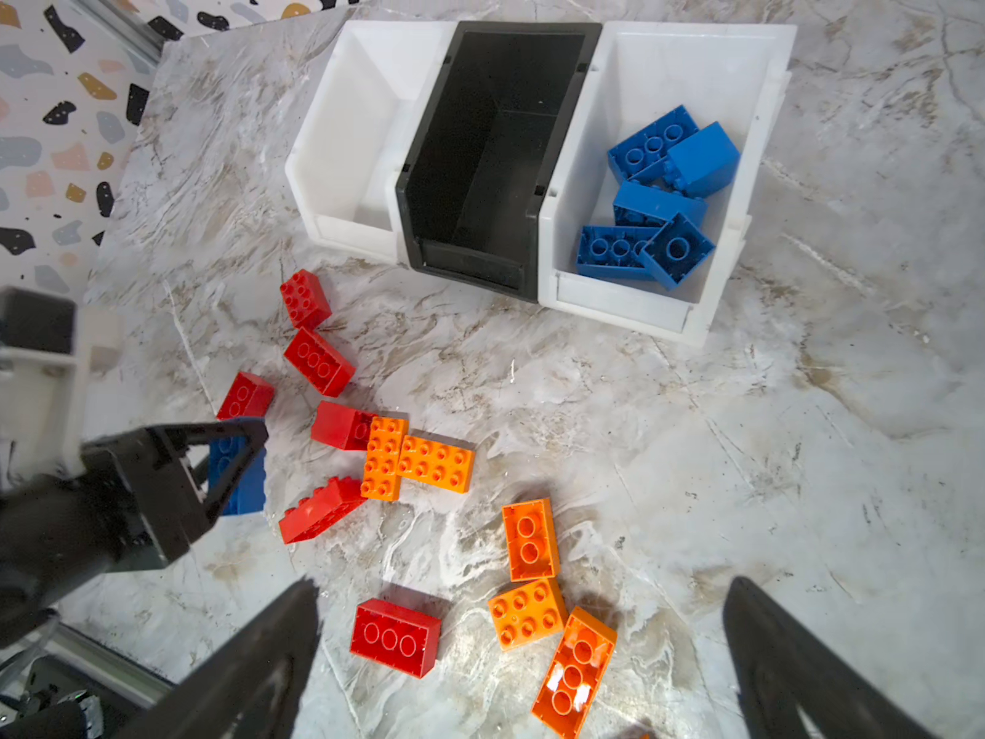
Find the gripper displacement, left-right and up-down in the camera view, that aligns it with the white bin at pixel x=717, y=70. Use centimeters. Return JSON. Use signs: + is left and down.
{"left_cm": -13.5, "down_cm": -12.9}
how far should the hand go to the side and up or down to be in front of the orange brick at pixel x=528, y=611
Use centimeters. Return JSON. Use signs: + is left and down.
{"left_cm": -0.6, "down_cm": 18.0}
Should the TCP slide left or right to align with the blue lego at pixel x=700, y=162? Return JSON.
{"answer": "right"}
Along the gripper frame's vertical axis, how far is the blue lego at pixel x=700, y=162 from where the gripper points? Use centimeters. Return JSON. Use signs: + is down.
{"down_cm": -7.6}
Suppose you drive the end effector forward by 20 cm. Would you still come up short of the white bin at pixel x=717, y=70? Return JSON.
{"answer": true}
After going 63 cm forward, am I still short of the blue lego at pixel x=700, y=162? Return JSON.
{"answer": false}
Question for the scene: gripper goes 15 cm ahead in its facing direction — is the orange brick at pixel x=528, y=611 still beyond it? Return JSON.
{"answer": false}
